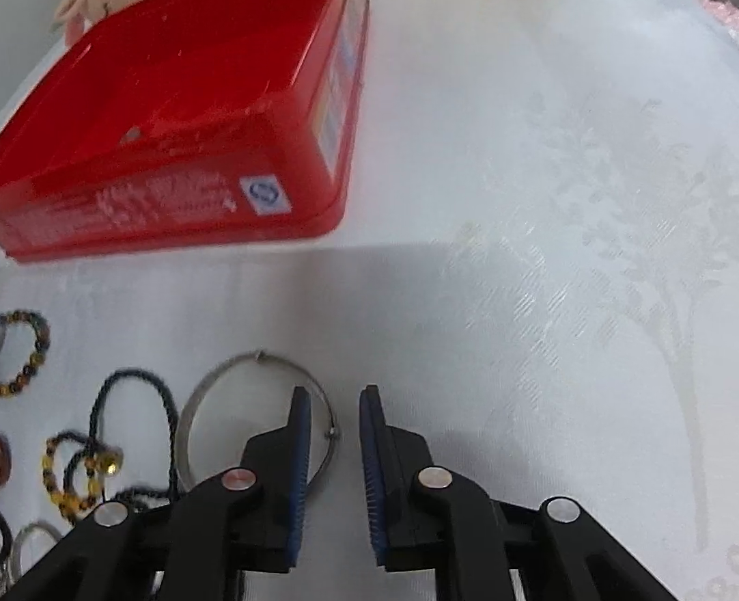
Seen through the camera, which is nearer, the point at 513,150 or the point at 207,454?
the point at 207,454

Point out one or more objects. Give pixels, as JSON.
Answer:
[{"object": "silver bangle", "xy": [220, 370]}]

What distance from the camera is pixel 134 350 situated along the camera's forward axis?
16.7 centimetres

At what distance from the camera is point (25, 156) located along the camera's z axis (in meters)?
0.222

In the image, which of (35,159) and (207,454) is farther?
(35,159)

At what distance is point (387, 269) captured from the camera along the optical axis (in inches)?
6.40

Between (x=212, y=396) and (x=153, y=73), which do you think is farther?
(x=153, y=73)

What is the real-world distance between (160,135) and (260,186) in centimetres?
4.2

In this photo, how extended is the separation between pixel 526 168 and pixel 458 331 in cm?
8.5

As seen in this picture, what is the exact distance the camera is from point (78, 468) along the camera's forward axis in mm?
143

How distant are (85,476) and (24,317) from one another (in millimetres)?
118

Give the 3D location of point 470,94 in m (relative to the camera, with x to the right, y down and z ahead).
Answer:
(0.057, -0.111, 0.204)

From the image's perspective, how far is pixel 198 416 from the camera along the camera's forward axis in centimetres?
14.7

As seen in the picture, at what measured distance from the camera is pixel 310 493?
0.420 ft

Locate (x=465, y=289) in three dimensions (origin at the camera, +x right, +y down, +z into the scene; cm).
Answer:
(3.6, -0.4, 15.3)

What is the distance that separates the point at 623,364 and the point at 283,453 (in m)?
0.117

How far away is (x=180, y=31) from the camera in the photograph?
0.286 metres

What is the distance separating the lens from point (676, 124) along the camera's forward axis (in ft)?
0.565
